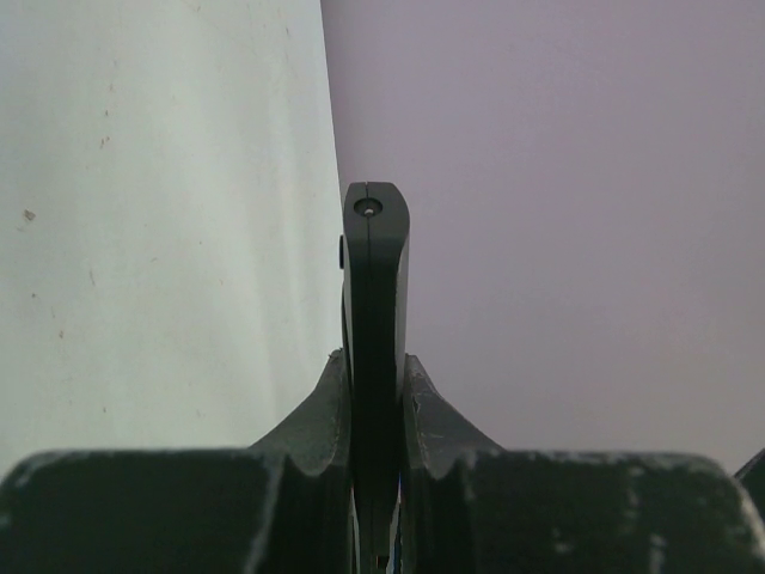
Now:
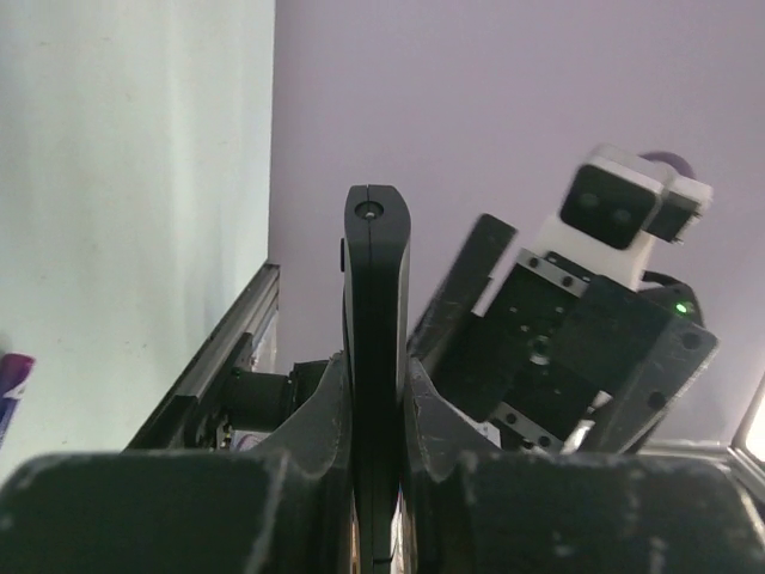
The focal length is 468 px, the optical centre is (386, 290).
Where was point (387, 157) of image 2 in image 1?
[460, 281]
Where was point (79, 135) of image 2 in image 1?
[182, 320]
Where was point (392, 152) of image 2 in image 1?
[464, 276]
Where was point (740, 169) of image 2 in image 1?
out of view
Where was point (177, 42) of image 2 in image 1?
[257, 229]
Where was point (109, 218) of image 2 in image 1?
[209, 384]
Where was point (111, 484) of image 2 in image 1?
on the gripper
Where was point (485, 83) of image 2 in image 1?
[539, 196]
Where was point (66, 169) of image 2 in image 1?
[172, 349]
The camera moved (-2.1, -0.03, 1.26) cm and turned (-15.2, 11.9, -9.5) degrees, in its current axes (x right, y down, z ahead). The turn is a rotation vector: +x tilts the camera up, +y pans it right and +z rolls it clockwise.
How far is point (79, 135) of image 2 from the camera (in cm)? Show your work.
In image 1: (182, 320)
Lens distortion: small
Corrected for the turn = (182, 320) rotated by (15.2, -11.9, 9.5) degrees = (53, 141)
Disparity in x = 53 - 79 = -26 px
Pixels from centre = 53 - 386 = -333 px
Depth = (focal length · move right - pixels from centre · move ahead) / disparity = (468 · (-2.1) - (-333) · 1.26) / (-26) = (-982.8 - (-419.58)) / (-26) = -563.22 / (-26) = 21.7 cm
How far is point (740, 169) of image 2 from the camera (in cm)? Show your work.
In image 1: out of view, so can't triangulate
Depth ≈ 75.4 cm
